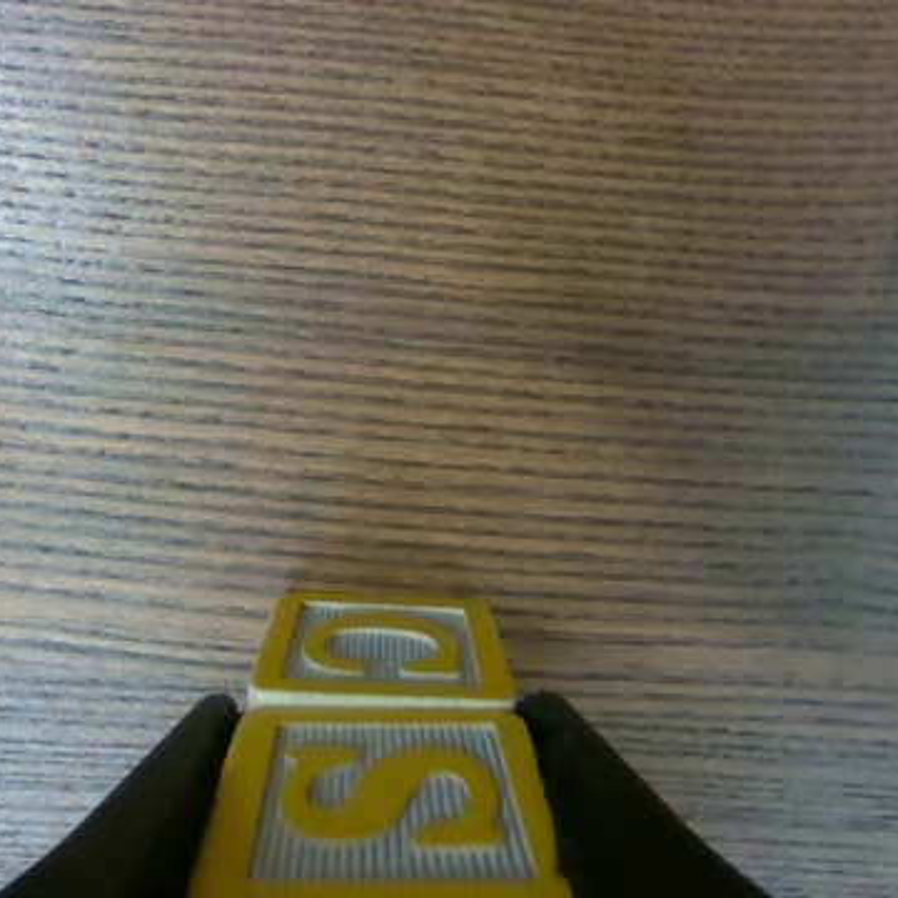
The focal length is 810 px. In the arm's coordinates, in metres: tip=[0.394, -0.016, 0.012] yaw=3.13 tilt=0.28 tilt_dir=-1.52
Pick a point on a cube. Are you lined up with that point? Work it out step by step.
Cube: at (360, 652)
Spot straight below the gripper: (383, 654)
Gap right in the picture ≈ -0.002 m
Gap up in the picture ≈ 0.010 m
Picture right, in the arm's axes = (cos(yaw), sin(yaw)) = (cos(3.13), sin(3.13)) = (-1.000, 0.012)
Picture up, in the arm's axes = (-sin(yaw), cos(yaw)) = (-0.012, -1.000)
Move = gap right * picture right + gap up * picture up = -0.002 * (-1.000, 0.012) + 0.010 * (-0.012, -1.000) = (0.002, -0.010) m
Goal = tip + move = (0.394, -0.016) + (0.002, -0.010) = (0.396, -0.026) m
Length of the move = sqrt(0.002^2 + (-0.010)^2) = 0.010 m
Lined up (within 0.02 m)? 0.010 < 0.02, so yes
